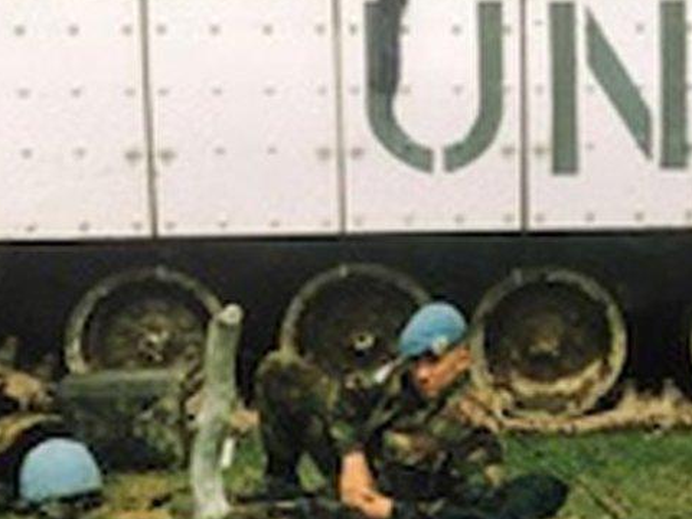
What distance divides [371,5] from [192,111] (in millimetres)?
1359

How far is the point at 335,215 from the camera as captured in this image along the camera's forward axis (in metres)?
10.5

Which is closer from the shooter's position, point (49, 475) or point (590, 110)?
point (49, 475)

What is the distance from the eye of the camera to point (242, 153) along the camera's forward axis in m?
10.4

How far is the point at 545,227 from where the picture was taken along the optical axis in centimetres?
1045

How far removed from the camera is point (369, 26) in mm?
10381

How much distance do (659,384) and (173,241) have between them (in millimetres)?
3691

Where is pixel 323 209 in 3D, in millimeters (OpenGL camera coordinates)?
(-145, 327, -10450)

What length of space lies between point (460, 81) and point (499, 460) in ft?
11.6

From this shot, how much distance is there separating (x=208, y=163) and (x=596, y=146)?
2548 millimetres

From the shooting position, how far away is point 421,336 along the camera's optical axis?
7340 millimetres

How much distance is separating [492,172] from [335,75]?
121 cm

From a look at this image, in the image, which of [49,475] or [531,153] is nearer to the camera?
[49,475]

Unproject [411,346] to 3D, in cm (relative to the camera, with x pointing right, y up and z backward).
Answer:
(31, -41, -738)

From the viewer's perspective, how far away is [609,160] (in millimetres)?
10388

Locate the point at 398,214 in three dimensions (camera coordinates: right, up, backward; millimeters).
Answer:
(347, 299, -10444)

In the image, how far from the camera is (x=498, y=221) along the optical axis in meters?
10.4

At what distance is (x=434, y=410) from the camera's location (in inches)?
297

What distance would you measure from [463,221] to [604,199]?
0.95 meters

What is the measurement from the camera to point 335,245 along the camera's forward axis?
11.0m
